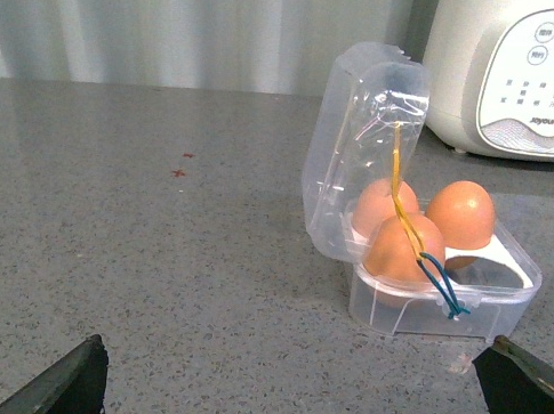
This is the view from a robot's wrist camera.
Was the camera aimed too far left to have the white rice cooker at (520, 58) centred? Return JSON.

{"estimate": "yes"}

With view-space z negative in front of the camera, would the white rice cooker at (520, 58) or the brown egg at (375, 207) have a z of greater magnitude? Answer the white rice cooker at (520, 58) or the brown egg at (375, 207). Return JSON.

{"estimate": "the white rice cooker"}

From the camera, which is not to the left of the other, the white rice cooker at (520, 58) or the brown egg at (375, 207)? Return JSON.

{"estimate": "the white rice cooker"}

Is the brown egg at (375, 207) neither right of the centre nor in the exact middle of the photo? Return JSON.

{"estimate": "no"}

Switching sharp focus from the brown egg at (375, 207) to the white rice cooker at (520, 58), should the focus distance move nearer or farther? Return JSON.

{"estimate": "farther"}

